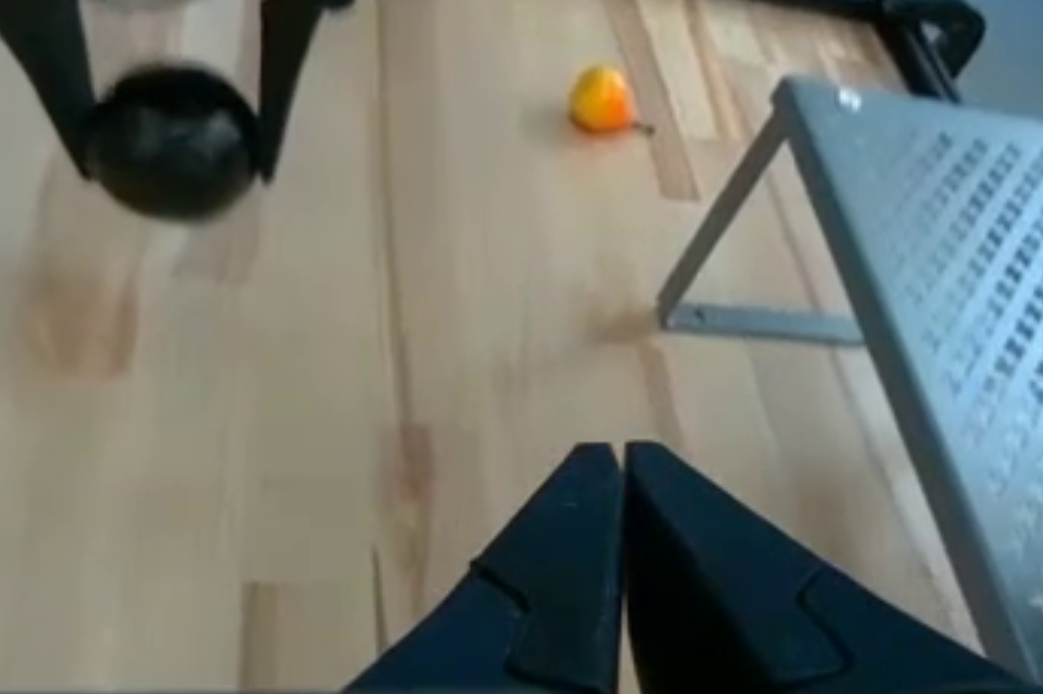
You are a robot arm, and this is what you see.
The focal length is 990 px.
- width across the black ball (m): 0.057
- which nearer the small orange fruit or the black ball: black ball
